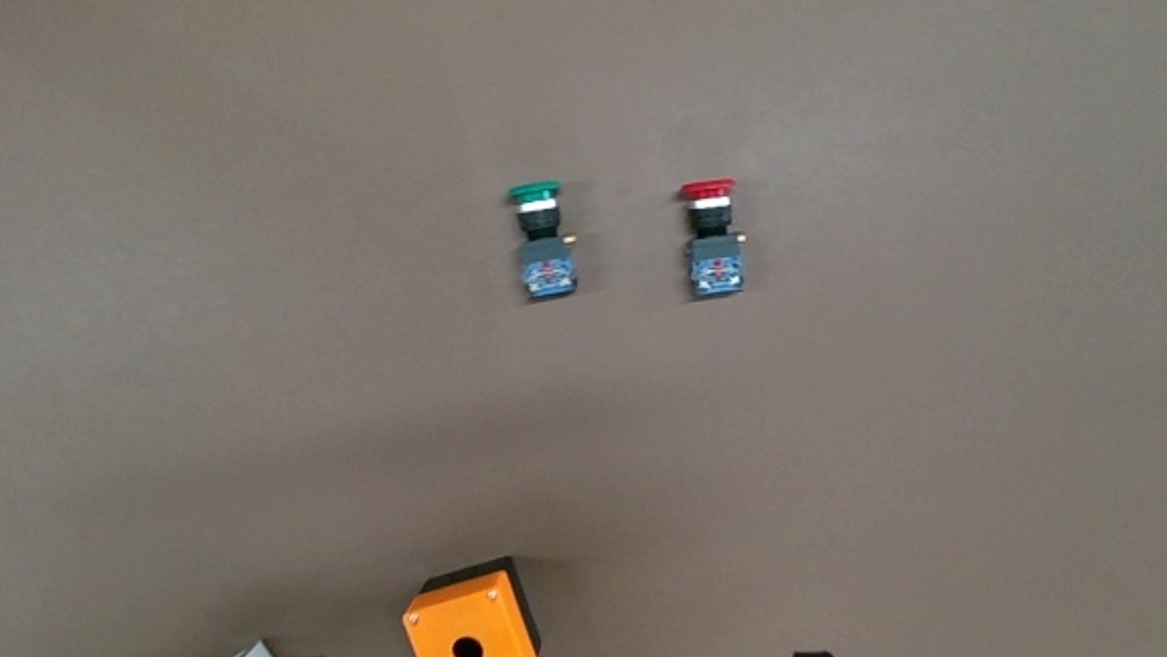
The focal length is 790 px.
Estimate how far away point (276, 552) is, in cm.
60.6
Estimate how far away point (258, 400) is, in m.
0.588
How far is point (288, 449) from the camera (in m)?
0.593
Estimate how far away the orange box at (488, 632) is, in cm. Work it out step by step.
Real span: about 8.6 cm
Edges: (413, 654), (532, 620)
Span in pixels = sqrt((532 - 413)^2 + (654 - 620)^2) = 124 px
Distance from the camera = focal length * real span / span in pixels = 790 * 8.6 / 124 = 54.8 cm
